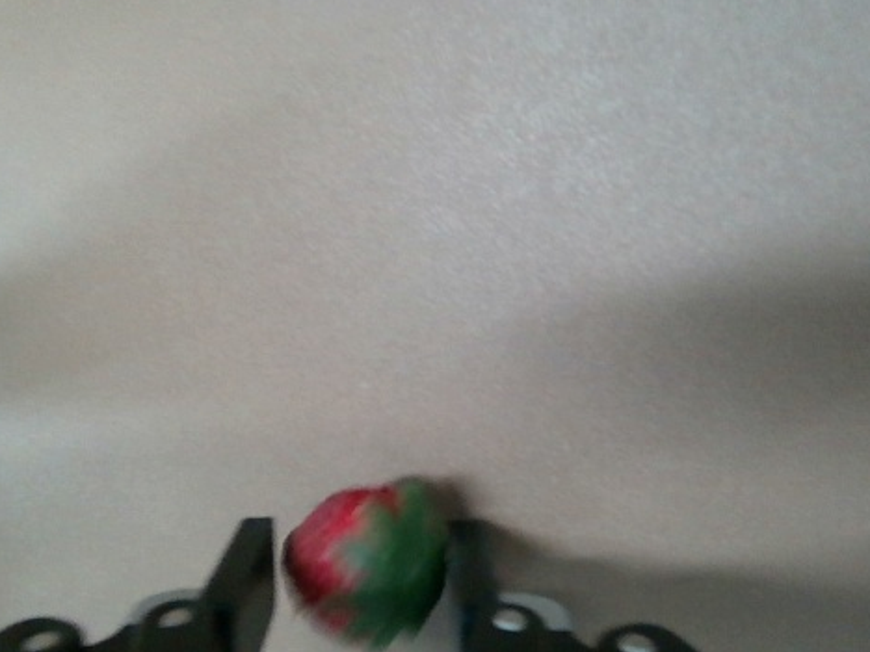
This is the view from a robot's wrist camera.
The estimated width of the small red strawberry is 3.1 centimetres.
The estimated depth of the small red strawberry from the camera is 13.5 centimetres.
